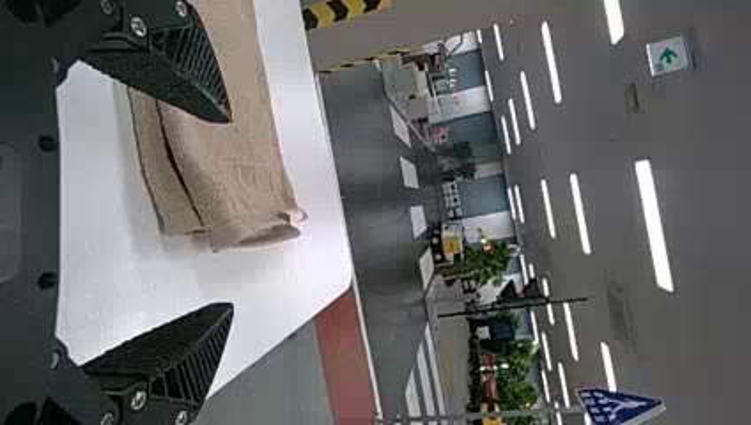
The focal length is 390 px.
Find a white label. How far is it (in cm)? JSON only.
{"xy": [666, 52], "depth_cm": 265.6}
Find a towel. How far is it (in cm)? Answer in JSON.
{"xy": [211, 163], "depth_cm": 30.6}
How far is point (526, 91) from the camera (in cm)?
865.7
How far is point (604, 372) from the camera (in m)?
6.276
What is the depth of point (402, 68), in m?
7.163
